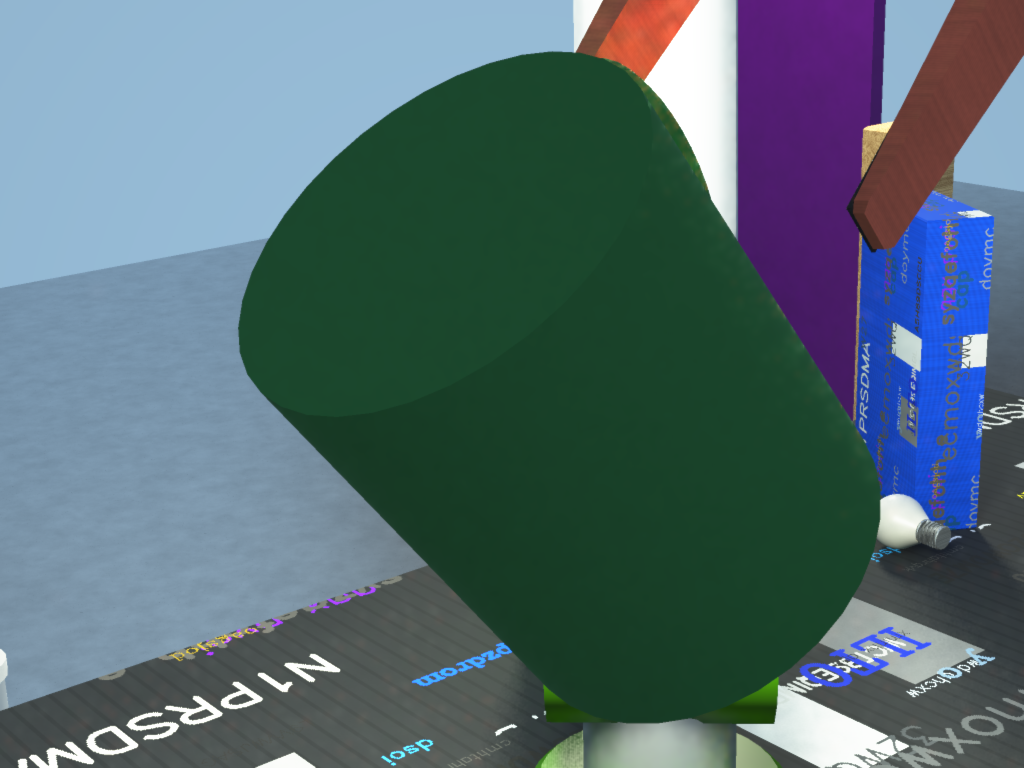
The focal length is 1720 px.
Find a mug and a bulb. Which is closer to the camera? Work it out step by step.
Mug: at (568, 387), depth ≈ 23.4 cm
Bulb: at (909, 525), depth ≈ 94.8 cm
Depths: 23.4 < 94.8
Closer: mug
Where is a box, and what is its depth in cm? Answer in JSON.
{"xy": [927, 358], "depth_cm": 95.3}
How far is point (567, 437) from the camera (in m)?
0.239
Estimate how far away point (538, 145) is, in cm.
25.5
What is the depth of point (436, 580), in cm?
94.3
